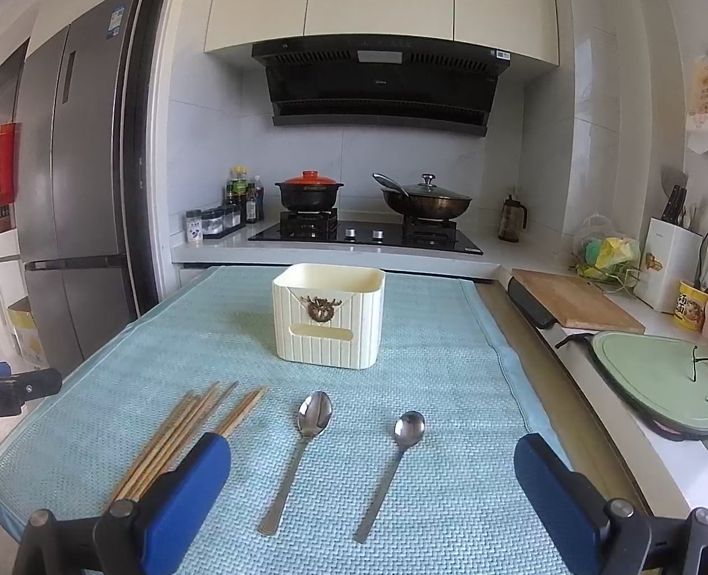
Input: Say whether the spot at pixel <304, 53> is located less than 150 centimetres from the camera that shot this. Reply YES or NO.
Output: YES.
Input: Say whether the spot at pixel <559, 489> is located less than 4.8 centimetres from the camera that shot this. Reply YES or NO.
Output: NO.
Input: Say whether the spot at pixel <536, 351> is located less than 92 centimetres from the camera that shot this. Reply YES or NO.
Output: YES.
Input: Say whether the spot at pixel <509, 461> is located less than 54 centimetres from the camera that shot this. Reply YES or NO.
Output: YES.
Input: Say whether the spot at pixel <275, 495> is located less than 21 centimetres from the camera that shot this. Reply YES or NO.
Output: NO.
